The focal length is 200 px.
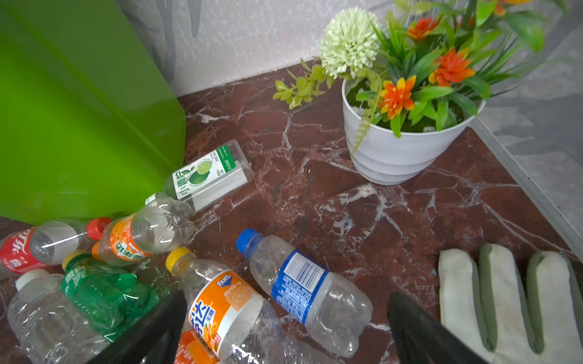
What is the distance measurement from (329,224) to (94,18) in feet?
1.240

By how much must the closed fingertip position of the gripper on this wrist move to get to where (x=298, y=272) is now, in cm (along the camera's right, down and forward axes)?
(1.5, 3.0, 10.5)

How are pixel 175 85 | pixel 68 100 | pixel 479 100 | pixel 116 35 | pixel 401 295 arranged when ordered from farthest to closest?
1. pixel 175 85
2. pixel 116 35
3. pixel 68 100
4. pixel 479 100
5. pixel 401 295

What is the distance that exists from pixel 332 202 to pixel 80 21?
355 millimetres

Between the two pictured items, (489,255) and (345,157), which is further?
(345,157)

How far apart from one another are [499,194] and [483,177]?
0.082ft

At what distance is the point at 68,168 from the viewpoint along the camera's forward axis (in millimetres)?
250

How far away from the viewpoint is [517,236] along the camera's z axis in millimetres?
225

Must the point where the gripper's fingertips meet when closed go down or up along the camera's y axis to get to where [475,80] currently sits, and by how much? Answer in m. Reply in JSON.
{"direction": "up", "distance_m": 0.126}

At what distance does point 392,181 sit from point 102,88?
36.1 centimetres

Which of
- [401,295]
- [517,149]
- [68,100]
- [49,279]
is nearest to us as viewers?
[401,295]

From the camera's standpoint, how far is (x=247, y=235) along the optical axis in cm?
24.8

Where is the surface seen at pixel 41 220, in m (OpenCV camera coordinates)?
(-0.389, 0.056, 0.329)

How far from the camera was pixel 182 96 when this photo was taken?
0.496 meters

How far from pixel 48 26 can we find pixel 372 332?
0.416 meters

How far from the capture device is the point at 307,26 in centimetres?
44.4

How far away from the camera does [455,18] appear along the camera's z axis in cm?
14.5

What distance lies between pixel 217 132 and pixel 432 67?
34.9 centimetres

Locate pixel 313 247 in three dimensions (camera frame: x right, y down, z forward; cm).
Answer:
(3.7, 7.7, 26.2)

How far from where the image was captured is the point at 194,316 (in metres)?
0.195

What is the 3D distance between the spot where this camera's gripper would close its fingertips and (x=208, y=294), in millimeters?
136

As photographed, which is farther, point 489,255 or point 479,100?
point 489,255

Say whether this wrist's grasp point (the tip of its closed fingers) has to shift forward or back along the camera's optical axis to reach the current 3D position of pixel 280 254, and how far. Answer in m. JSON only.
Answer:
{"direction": "forward", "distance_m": 0.119}

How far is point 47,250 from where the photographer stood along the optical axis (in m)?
0.284

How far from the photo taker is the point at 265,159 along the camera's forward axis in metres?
0.349

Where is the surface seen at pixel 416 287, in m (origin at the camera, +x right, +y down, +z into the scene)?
(0.143, 0.105, 0.221)

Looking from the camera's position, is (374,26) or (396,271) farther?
(396,271)
